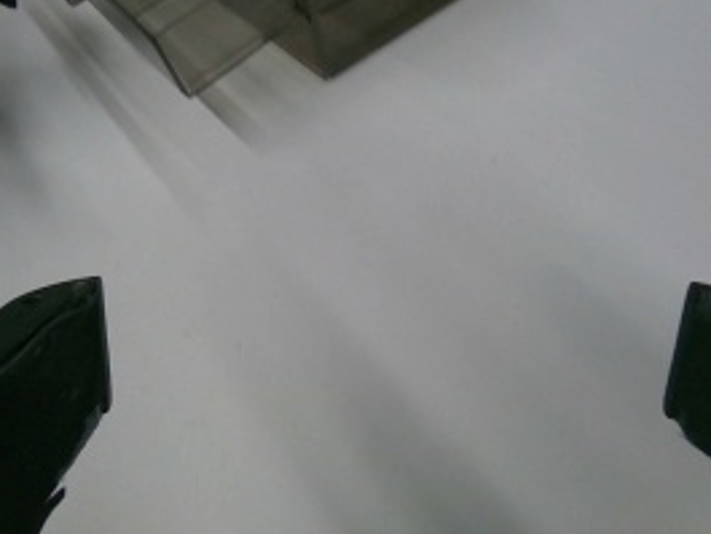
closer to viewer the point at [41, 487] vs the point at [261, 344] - The point at [41, 487].
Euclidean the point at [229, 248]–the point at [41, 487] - 171 millimetres.
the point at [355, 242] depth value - 227 millimetres.
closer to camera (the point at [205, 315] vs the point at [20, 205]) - The point at [205, 315].
